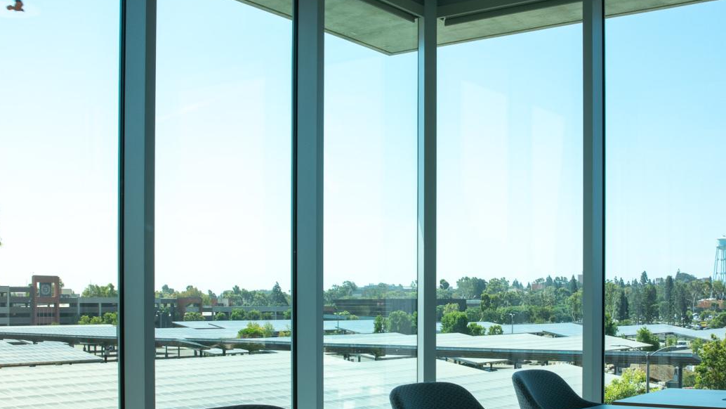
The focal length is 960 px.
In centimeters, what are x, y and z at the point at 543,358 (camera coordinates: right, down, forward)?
(122, 104, 643)

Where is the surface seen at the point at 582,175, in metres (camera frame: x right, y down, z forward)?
(1.46, -0.19, 6.33)

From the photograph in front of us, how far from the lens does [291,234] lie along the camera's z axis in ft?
19.0

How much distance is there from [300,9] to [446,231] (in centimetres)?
187

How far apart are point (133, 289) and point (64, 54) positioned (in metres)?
1.17

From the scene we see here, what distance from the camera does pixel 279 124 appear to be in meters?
5.74

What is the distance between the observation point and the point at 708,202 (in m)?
5.92

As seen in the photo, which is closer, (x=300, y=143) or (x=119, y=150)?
(x=119, y=150)

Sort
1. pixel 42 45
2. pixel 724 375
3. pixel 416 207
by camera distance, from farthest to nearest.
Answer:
pixel 416 207 → pixel 724 375 → pixel 42 45

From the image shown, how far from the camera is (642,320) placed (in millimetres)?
6087

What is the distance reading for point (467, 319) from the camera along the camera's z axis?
670 cm

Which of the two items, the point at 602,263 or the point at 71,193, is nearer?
the point at 71,193

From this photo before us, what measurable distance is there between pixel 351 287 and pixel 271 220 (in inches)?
31.8

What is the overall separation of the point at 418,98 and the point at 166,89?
227cm

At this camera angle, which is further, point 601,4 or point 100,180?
point 601,4

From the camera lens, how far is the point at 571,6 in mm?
6500

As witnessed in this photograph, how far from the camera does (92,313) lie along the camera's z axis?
469 centimetres

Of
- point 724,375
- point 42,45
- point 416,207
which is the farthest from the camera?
point 416,207

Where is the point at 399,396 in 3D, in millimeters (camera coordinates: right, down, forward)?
(155, 818, 4076)

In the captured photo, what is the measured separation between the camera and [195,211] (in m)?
5.19

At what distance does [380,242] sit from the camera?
6.40m

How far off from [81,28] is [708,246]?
12.6 ft

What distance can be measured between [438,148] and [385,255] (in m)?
0.92
